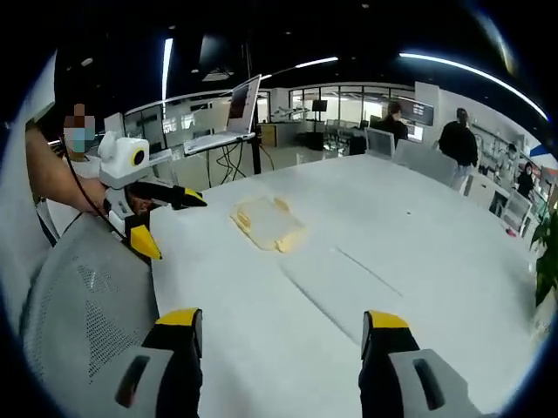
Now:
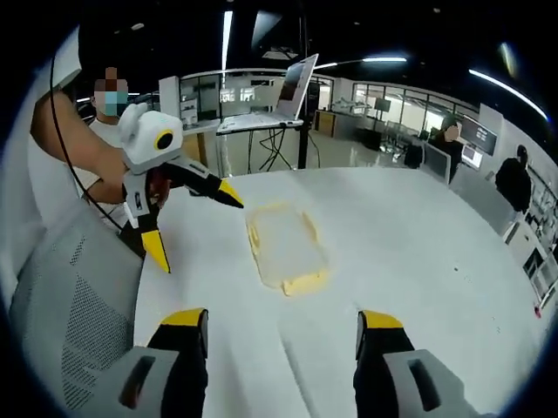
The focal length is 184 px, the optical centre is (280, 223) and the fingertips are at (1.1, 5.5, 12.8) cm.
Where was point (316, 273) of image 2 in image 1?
[297, 231]
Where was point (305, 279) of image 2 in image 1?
[291, 236]
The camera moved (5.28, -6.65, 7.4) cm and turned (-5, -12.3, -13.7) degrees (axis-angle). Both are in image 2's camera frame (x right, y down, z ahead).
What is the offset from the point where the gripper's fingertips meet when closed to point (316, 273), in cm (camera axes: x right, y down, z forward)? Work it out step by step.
Same point in image 1: (297, 231)
Lens distortion: small
Corrected for the turn = (297, 231) rotated by (5, 12.3, 13.7) degrees = (337, 224)
Shift in y = 224 - 273 = -49 px
Pixels from centre = 224 - 223 = 1 px
Depth = (focal length × move down - pixels from centre × move ahead) / shift = (184 × (-6.65) - 1 × 7.4) / (-49) = (-1223.6 - 7.4) / (-49) = -1231 / (-49) = 25.1 cm
Right of the camera ≈ 5.1 cm
Down from the camera ≈ 7.1 cm
From the fingertips = (right, down, depth) - fingertips = (5.1, 7.1, 25.1) - (1.1, 5.5, 12.8) = (4.0, 1.6, 12.3) cm
Is that point where the fingertips would close? no
